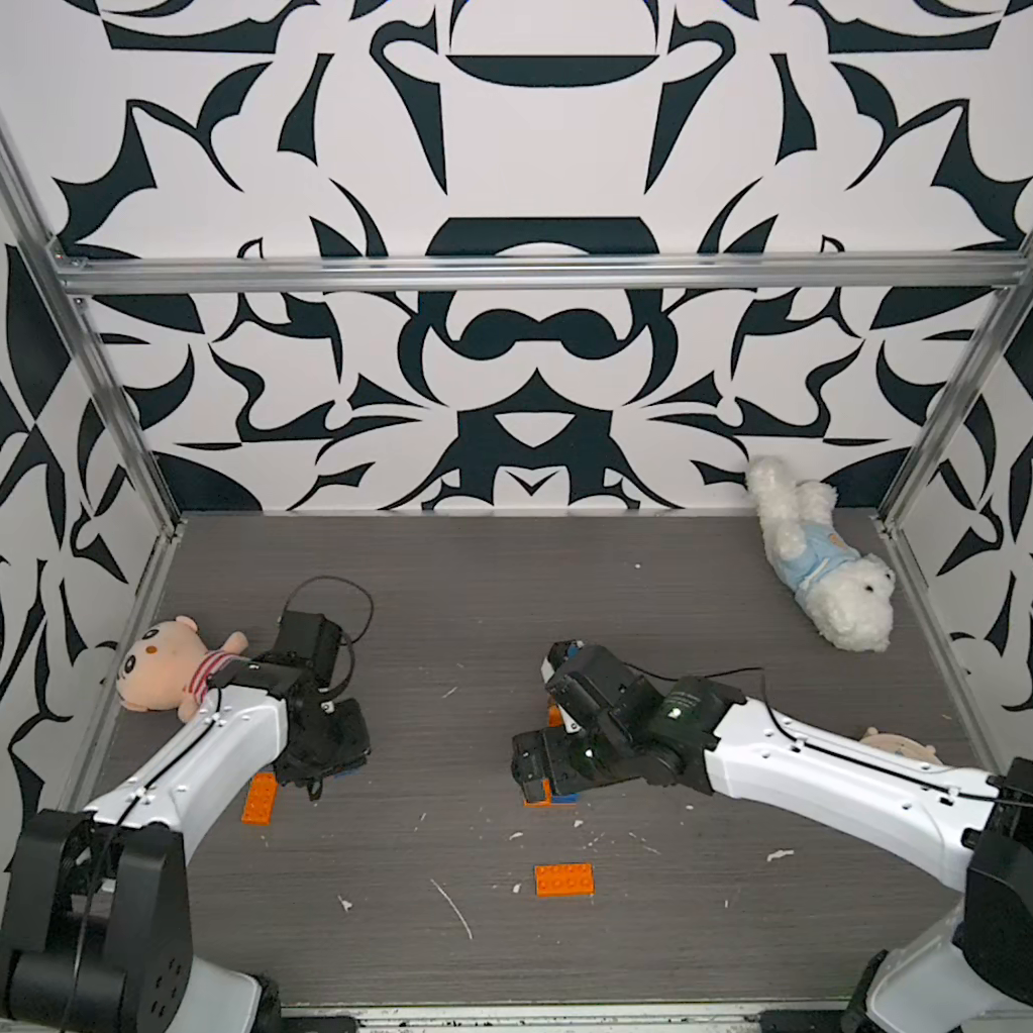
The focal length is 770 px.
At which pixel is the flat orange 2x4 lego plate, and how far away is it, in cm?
(551, 877), 86.0 cm
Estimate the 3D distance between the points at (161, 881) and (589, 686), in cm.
34.6
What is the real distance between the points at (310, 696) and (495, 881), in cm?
34.7
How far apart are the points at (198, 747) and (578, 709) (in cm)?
30.2
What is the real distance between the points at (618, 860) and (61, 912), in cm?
59.0
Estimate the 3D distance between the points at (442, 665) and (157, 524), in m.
0.56
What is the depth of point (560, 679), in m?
0.65
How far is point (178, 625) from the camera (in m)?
1.01
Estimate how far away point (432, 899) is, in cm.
85.7
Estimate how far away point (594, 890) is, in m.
0.86
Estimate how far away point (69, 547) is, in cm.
100.8
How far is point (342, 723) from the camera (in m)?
0.81
